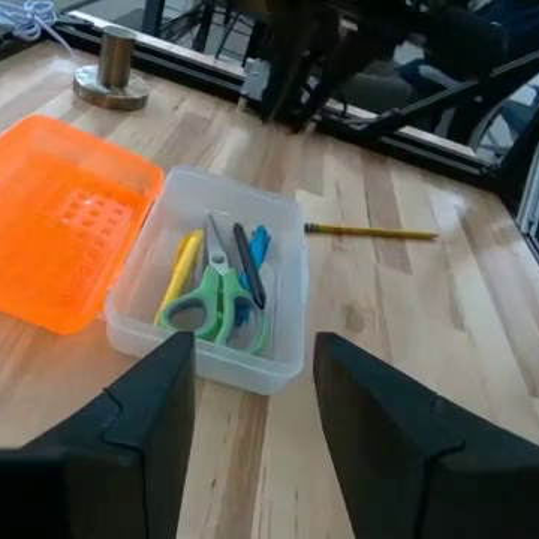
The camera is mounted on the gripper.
**Question:** Suppose the orange lid at column 20, row 232 and the yellow pen at column 186, row 256 trade spots. Would the orange lid at column 20, row 232 then be the one farther right in the image?
**Answer:** yes

**Question:** After turning this image a quarter turn clockwise, is the pencil at column 328, row 229 below or above the orange lid at column 20, row 232?
**Answer:** below

**Question:** Gripper shoves the pencil at column 328, row 229 sideways, camera view: which way does it go, right or left?
**Answer:** right

**Question:** Would the yellow pen at column 186, row 256 have to move rightward in the picture to reach its centre?
**Answer:** yes

